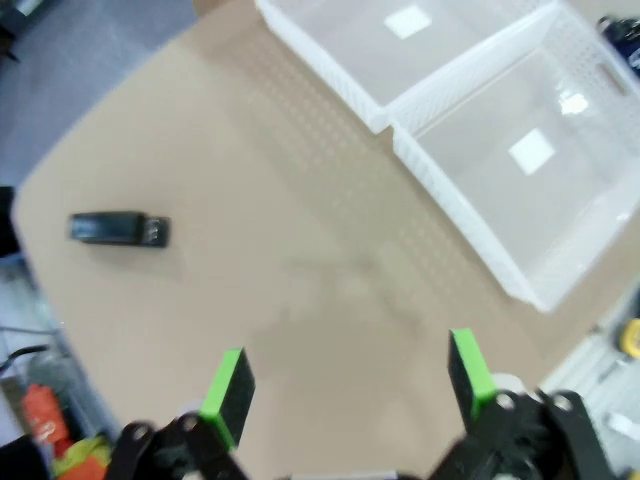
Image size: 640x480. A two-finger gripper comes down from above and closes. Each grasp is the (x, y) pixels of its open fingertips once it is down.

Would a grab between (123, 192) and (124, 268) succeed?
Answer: Yes

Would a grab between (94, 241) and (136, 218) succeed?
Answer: No

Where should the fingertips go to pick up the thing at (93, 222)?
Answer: [[112, 253], [116, 205]]

